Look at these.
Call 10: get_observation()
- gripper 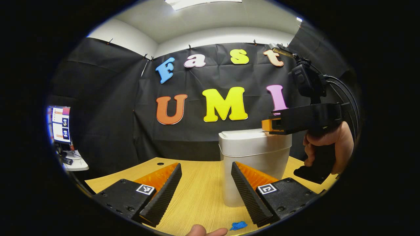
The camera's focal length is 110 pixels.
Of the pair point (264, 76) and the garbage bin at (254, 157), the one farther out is point (264, 76).
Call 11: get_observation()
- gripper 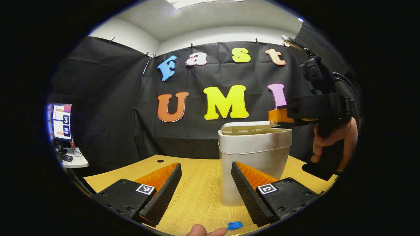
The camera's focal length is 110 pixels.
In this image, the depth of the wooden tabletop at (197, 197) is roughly 28.8 cm.
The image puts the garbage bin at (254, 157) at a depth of 19.0 cm.
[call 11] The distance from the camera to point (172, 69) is 88.8 cm.
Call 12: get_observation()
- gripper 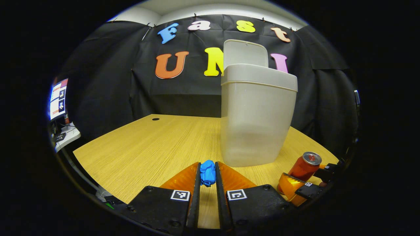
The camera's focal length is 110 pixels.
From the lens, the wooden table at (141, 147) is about 31.2 cm away.
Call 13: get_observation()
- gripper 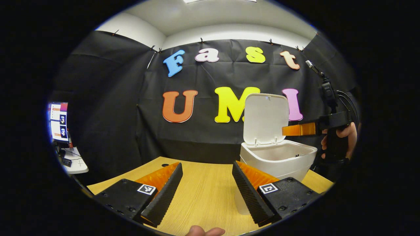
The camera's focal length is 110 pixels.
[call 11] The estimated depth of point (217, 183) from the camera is 38.6 cm.
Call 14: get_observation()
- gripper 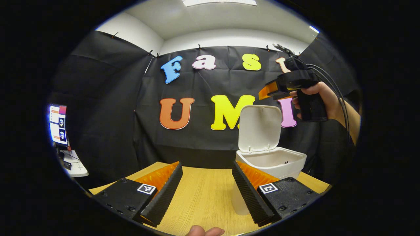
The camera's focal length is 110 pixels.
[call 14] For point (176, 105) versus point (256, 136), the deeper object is point (176, 105).
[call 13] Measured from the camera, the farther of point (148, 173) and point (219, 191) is point (148, 173).
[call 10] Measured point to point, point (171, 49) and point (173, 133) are 119.4 cm apart.
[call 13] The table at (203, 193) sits 34.2 cm from the camera.
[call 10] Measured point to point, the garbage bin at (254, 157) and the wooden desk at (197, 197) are 30.0 cm apart.
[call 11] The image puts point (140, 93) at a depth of 83.7 cm.
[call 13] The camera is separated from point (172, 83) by 80.3 cm.
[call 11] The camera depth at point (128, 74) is 69.5 cm.
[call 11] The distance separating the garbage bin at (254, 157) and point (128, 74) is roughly 118.1 cm.
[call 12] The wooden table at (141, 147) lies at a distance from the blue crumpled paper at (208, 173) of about 31.9 cm.
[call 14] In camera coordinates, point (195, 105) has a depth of 78.2 cm.
